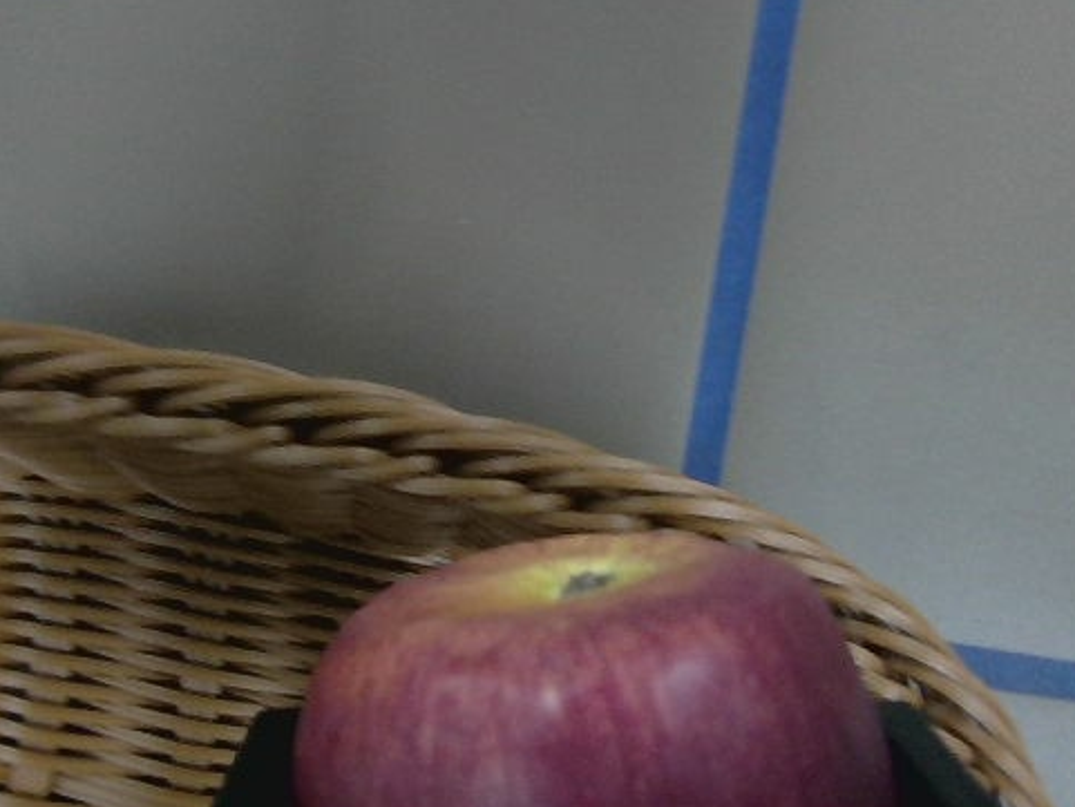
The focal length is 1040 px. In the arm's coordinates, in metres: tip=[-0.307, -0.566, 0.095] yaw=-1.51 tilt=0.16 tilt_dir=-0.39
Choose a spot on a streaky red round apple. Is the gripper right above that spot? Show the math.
Streaky red round apple: pixel (593, 723)
Spot straight below the gripper: (579, 740)
Gap right in the image: about -0.002 m
Gap up in the image: about 0.012 m
Image right, in the arm's axes = (cos(yaw), sin(yaw)) = (cos(-1.51), sin(-1.51)) = (0.061, -0.998)
Image up, in the arm's axes = (-sin(yaw), cos(yaw)) = (0.998, 0.061)
Move = gap right * image right + gap up * image up = -0.002 * (0.061, -0.998) + 0.012 * (0.998, 0.061) = (0.012, 0.003) m
Goal = tip + move = (-0.307, -0.566) + (0.012, 0.003) = (-0.295, -0.563) m
Length of the move = sqrt(0.012^2 + 0.003^2) = 0.012 m
Lined up (within 0.02 m)? 0.012 < 0.02, so yes
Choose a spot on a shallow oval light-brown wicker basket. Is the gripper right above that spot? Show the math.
Shallow oval light-brown wicker basket: pixel (30, 504)
Spot straight below the gripper: (579, 740)
Gap right in the image: about -0.107 m
Gap up in the image: about 0.033 m
Image right, in the arm's axes = (cos(yaw), sin(yaw)) = (cos(-1.51), sin(-1.51)) = (0.061, -0.998)
Image up, in the arm's axes = (-sin(yaw), cos(yaw)) = (0.998, 0.061)
Move = gap right * image right + gap up * image up = -0.107 * (0.061, -0.998) + 0.033 * (0.998, 0.061) = (0.026, 0.109) m
Goal = tip + move = (-0.307, -0.566) + (0.026, 0.109) = (-0.281, -0.457) m
Length of the move = sqrt(0.026^2 + 0.109^2) = 0.112 m
Lined up (within 0.02 m)? 0.112 >= 0.02, so no
